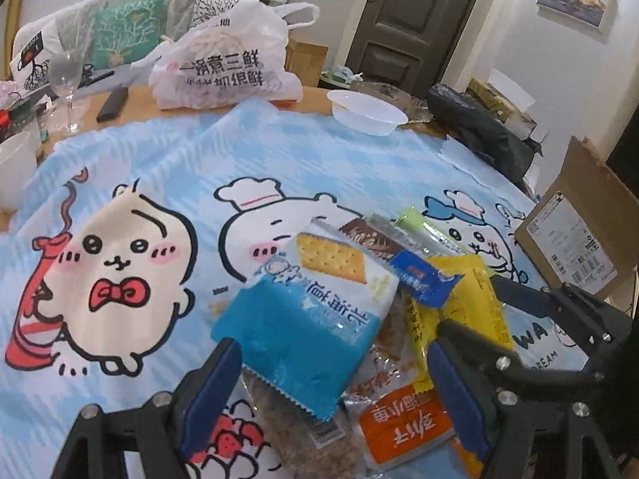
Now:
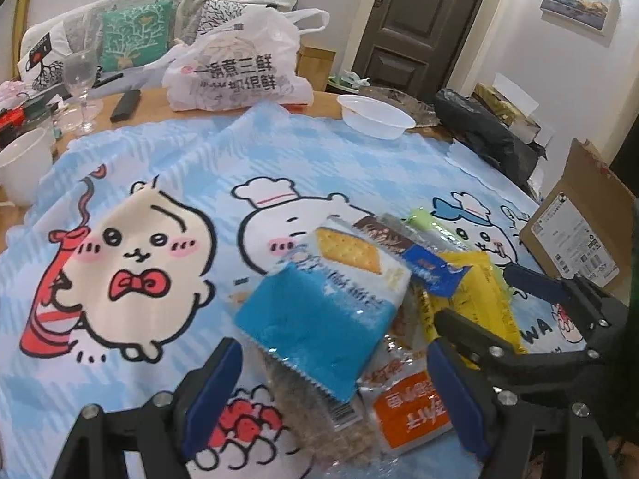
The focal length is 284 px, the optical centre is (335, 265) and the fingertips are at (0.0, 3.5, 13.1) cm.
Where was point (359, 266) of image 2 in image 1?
[342, 275]
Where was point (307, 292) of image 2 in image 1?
[284, 306]
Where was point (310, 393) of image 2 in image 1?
[290, 410]
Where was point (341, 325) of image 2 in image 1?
[321, 340]
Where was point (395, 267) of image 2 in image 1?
[381, 275]
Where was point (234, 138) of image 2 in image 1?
[219, 136]
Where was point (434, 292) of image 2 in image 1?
[423, 301]
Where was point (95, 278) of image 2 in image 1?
[76, 287]
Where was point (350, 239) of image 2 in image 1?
[333, 246]
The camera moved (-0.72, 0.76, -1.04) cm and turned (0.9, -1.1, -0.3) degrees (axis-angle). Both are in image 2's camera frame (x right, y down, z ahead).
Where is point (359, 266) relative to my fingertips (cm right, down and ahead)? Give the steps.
In image 1: (342, 275)
Lens distortion: small
Without the rotation = (342, 275) rotated by (-0.9, 1.1, 0.3) degrees = (347, 280)
Shift in y = 280 - 266 = 14 px
Pixels from centre = 280 - 265 = 15 px
Depth = (focal length · move down - pixels from centre · move ahead) / shift = (284 · 0.76 - 15 · (-1.04)) / 14 = (215.84 - (-15.6)) / 14 = 231.44 / 14 = 16.5 cm
Right of the camera = (x - centre x) · depth / focal length = (359 - 335) · 16.5 / 284 = 1.4 cm
Down from the camera = (y - centre y) · depth / focal length = (266 - 265) · 16.5 / 284 = 0.1 cm
Offset = (right, down, depth) - fingertips = (1.4, 0.1, 16.5) - (0.0, 3.5, 13.1) = (1.4, -3.4, 3.4) cm
Is that point where the fingertips would close? no
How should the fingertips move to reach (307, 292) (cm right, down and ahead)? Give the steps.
In image 1: (284, 306)
Lens distortion: small
Without the rotation = (284, 306) rotated by (-0.9, 1.1, 0.3) degrees = (289, 310)
Shift in x = 289 - 307 = -18 px
Pixels from centre = 289 - 335 = -46 px
Depth = (focal length · move right - pixels from centre · move ahead) / shift = (284 · (-0.72) - (-46) · (-1.04)) / (-18) = (-204.48 - 47.84) / (-18) = -252.32 / (-18) = 14.0 cm
Right of the camera = (x - centre x) · depth / focal length = (307 - 335) · 14.0 / 284 = -1.4 cm
Down from the camera = (y - centre y) · depth / focal length = (292 - 265) · 14.0 / 284 = 1.3 cm
Offset = (right, down, depth) - fingertips = (-1.4, 1.3, 14.0) - (0.0, 3.5, 13.1) = (-1.4, -2.2, 0.9) cm
Is that point where the fingertips would close? maybe
